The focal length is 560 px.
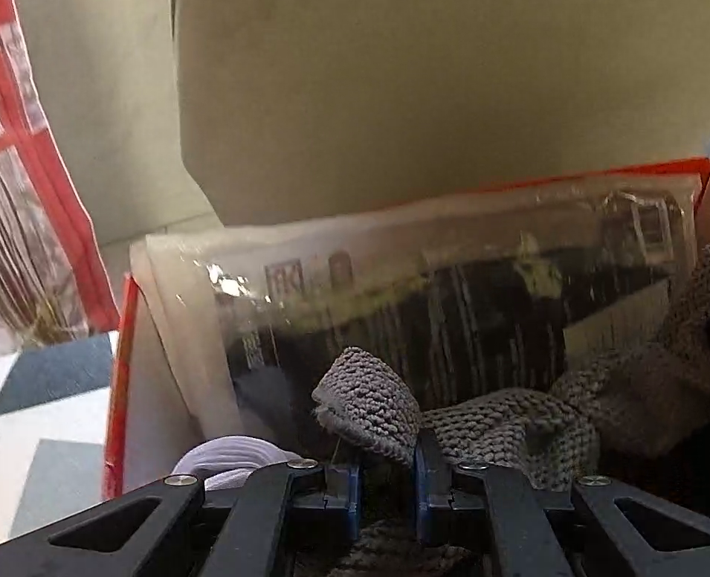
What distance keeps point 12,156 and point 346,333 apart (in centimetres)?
53.0

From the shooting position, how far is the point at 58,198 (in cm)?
64.3

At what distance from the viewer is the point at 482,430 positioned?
6.64 inches

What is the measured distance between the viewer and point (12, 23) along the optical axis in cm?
53.4

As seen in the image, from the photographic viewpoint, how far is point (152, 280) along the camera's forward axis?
205 millimetres

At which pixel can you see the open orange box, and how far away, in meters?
(117,372), 0.181 meters

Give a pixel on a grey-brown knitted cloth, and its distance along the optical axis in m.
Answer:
[515,417], 0.182 m

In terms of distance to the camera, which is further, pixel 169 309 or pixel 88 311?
pixel 88 311

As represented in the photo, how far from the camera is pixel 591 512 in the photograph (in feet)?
0.263

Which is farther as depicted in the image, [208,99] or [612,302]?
[208,99]

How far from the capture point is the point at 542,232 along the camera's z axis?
0.239 m

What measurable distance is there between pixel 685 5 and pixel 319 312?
0.932 feet

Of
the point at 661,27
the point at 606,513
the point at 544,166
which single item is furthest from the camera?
the point at 544,166

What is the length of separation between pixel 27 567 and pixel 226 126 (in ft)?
0.981

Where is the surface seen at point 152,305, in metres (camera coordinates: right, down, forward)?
(-0.078, 0.006, 0.206)

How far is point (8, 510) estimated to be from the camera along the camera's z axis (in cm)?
27.6

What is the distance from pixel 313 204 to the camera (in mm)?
370

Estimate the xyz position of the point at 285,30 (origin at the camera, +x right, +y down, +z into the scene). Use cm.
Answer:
(-3.7, -13.2, 26.2)

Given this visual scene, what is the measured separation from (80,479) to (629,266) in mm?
327

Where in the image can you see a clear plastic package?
(433, 291)
